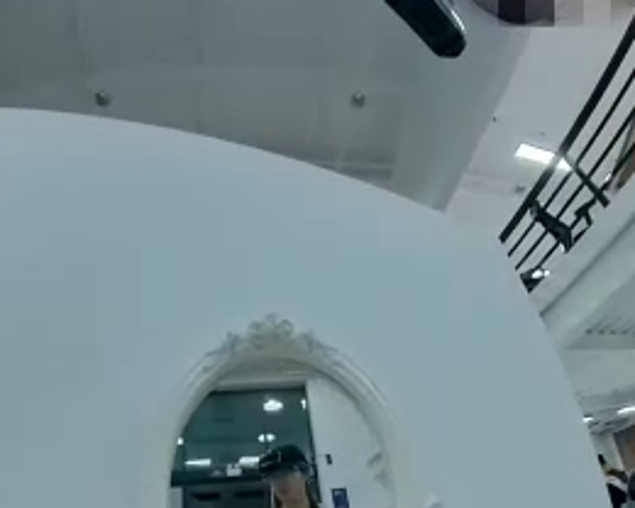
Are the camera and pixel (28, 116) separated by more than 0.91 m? yes
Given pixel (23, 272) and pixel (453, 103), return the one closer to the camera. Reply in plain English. Of pixel (23, 272) and pixel (453, 103), the camera is closer to pixel (23, 272).
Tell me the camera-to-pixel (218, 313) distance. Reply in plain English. Seen from the camera, pixel (218, 313) lies at a depth of 0.87 m.
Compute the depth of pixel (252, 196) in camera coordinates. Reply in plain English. The estimated depth of pixel (252, 196) from the camera is 1.24 m.
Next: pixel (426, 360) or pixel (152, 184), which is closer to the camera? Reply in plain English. Of pixel (152, 184) and pixel (426, 360), the one nearer the lens is pixel (426, 360).
